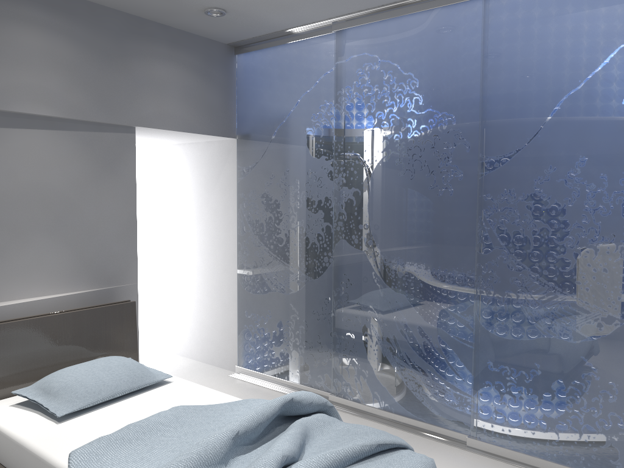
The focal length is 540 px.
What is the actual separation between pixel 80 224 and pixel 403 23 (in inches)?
96.1

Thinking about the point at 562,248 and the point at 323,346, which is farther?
the point at 323,346

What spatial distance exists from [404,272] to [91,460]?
2.13 m

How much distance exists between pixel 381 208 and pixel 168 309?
2620mm

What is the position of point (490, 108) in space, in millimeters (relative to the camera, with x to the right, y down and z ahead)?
(1022, -718, 3098)

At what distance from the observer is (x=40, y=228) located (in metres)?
3.30

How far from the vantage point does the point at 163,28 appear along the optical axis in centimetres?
387

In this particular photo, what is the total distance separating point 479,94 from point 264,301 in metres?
2.29

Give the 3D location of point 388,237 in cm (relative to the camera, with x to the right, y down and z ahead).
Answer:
(51, 3, 359)

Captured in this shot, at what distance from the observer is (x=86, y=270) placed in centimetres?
354

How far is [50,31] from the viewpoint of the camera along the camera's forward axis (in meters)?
3.23

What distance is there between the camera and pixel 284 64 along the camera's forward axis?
4117 millimetres

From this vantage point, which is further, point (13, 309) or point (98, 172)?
point (98, 172)

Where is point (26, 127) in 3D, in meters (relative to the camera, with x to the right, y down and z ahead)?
(-1.69, -0.63, 3.20)

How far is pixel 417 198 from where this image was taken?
345cm

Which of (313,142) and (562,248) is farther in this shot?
(313,142)

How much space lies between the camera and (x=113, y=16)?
356cm

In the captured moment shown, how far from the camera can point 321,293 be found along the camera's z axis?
400 centimetres

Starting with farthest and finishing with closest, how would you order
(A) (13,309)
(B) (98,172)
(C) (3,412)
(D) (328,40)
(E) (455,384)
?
(D) (328,40) > (B) (98,172) > (E) (455,384) > (A) (13,309) > (C) (3,412)

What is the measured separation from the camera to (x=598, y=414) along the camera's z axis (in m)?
2.82

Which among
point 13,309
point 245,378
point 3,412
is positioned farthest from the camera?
point 245,378

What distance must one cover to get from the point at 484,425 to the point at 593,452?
59cm

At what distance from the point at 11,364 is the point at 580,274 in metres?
3.11
